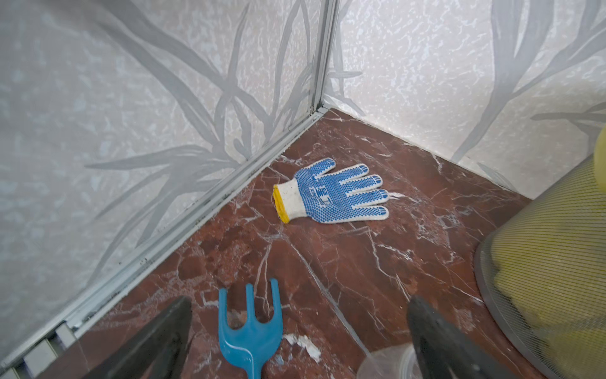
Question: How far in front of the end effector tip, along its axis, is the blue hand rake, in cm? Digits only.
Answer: 7.2

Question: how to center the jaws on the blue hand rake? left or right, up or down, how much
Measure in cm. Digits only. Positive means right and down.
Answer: -5.7, 16.0

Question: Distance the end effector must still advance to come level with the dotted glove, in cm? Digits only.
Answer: 27.7

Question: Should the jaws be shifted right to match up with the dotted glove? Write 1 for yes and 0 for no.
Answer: 1

